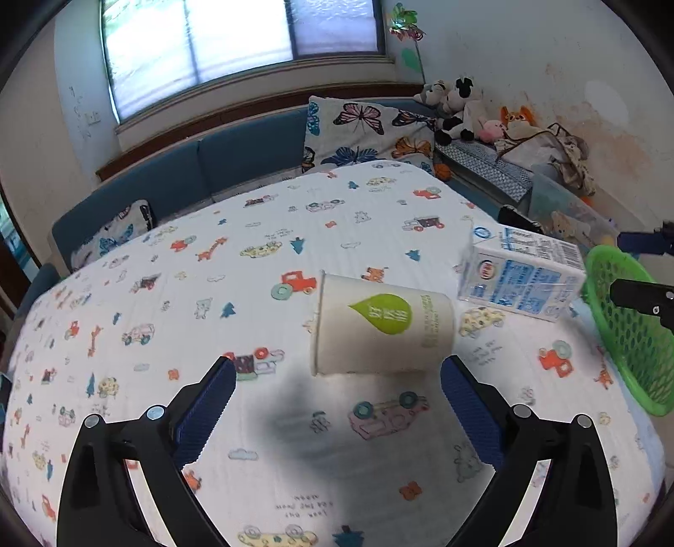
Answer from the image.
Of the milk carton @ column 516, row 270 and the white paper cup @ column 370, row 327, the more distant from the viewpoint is the milk carton.
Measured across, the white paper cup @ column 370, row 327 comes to 5.3 cm.
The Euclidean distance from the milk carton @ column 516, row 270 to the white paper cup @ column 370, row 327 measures 12.8 cm.
